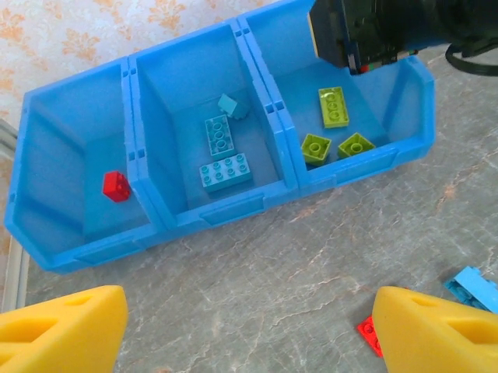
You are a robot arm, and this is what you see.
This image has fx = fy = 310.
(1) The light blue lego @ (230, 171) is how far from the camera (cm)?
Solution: About 39.4 cm
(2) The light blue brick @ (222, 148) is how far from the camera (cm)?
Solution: About 40.9 cm
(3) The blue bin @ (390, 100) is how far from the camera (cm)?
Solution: About 36.3 cm
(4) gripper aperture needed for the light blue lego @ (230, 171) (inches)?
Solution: About 1.3 in
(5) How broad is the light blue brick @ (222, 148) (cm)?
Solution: About 3.3 cm
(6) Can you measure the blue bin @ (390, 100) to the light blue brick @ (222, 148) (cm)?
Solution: About 21.5 cm
